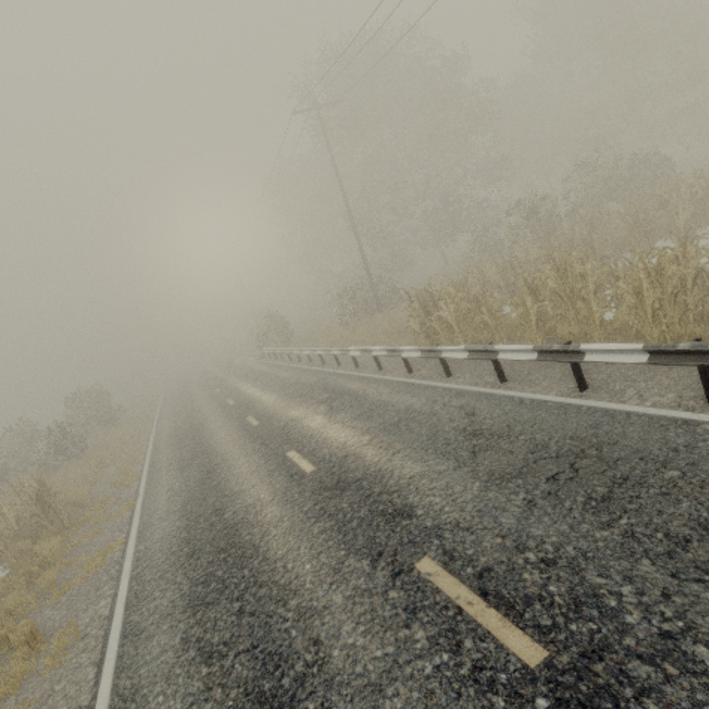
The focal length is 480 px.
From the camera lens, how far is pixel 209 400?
23.7m

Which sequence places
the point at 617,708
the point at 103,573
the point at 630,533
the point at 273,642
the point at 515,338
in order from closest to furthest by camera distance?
the point at 617,708
the point at 630,533
the point at 273,642
the point at 103,573
the point at 515,338

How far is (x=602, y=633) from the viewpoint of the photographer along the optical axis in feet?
11.3

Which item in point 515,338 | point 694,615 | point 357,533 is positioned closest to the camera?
point 694,615

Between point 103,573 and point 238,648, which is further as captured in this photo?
point 103,573

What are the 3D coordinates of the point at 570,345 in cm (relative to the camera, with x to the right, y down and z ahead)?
(332, -13, 734)

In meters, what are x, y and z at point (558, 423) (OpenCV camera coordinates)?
(2.91, 0.99, 6.80)

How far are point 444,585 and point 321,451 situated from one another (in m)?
5.32

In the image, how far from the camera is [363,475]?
773cm

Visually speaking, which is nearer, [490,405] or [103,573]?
[490,405]

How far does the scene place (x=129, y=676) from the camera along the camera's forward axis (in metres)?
5.50

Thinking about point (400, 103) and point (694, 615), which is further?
point (400, 103)

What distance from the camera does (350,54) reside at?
31.1 m

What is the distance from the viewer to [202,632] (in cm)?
563

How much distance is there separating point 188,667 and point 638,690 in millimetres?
4369

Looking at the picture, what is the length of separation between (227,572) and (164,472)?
27.0ft

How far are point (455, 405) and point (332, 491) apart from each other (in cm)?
302

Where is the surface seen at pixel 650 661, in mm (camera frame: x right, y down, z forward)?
(1937, 2019, 3116)

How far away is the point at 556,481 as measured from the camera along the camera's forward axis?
5.45m

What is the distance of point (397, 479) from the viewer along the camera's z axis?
7.08 metres
